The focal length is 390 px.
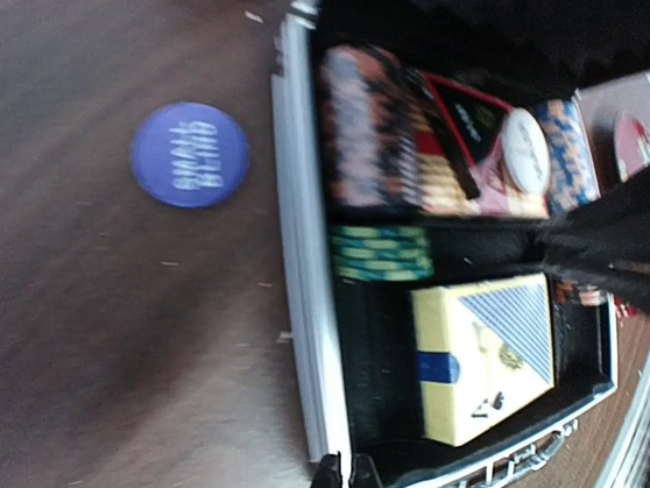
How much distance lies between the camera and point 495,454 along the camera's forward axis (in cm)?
14.8

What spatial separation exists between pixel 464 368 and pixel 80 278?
15.8cm

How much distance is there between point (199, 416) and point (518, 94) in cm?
22.9

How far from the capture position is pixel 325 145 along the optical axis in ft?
0.487

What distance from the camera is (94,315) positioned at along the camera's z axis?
13.3 cm

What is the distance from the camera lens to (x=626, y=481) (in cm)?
24.6

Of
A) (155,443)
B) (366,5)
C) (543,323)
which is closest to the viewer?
(155,443)

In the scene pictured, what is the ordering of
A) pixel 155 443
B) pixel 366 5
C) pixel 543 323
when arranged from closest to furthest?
pixel 155 443, pixel 366 5, pixel 543 323

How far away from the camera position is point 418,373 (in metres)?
0.160

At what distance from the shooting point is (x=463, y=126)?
17.0cm

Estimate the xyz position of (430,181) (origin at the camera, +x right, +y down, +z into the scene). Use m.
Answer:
(0.047, -0.029, 0.171)

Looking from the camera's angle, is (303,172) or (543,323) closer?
(303,172)

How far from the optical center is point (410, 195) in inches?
5.58

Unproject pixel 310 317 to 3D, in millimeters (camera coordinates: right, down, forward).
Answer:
(-5, 26, 140)

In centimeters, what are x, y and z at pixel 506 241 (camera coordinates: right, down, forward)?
(10.4, -0.2, 21.0)

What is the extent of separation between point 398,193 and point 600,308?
0.175 metres

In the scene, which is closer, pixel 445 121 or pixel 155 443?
pixel 155 443

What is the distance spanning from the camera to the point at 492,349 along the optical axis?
159 mm

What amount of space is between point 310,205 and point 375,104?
47mm

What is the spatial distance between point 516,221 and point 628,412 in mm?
240

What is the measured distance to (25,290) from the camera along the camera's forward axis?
0.123 m

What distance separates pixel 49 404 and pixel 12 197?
0.276ft
